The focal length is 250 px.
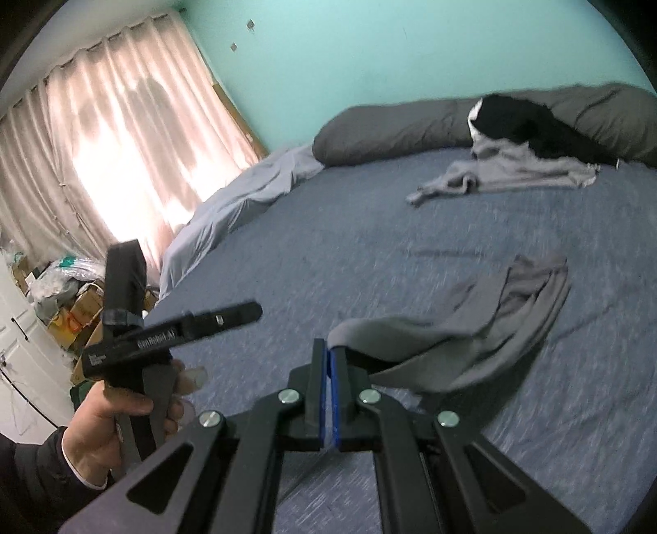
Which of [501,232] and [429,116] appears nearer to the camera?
[501,232]

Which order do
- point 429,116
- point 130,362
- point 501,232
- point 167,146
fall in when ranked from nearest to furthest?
point 130,362
point 501,232
point 429,116
point 167,146

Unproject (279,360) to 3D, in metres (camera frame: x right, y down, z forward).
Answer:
(-0.078, 0.131, 0.402)

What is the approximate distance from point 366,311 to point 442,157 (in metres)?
0.686

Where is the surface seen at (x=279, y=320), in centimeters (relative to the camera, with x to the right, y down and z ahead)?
(-9.2, 7.5, 48.0)

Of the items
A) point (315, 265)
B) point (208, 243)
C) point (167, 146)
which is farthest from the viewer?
point (167, 146)

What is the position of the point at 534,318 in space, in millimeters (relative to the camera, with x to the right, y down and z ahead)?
(248, 44, 223)

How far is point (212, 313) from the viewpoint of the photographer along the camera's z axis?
0.171 m

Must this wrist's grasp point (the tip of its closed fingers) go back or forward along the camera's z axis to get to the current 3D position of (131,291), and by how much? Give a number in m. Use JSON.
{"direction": "forward", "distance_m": 0.026}

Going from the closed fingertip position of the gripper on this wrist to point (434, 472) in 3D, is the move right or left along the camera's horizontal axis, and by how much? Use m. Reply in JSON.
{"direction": "right", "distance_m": 0.029}

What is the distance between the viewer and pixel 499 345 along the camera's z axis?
0.220 meters

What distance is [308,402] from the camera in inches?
3.01

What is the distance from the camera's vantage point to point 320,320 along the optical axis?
43.2 cm

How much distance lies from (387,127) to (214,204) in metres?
0.905

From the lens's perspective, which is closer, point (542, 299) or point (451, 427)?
point (451, 427)

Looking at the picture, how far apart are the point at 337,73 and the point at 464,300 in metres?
1.401

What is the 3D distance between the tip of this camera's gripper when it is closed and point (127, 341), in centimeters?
13.9

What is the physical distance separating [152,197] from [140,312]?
166.3 centimetres

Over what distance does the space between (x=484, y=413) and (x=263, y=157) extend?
2179 mm

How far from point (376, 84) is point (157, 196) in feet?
5.041

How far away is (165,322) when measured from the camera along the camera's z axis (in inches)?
5.80

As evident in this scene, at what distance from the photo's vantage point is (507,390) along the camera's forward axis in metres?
0.208

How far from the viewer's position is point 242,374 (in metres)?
0.405

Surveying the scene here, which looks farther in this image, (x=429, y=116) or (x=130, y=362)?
(x=429, y=116)

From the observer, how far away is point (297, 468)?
240mm

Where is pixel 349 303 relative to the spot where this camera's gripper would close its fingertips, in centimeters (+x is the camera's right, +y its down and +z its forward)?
(3.9, 0.1, 30.1)

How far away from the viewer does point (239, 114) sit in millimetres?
1686
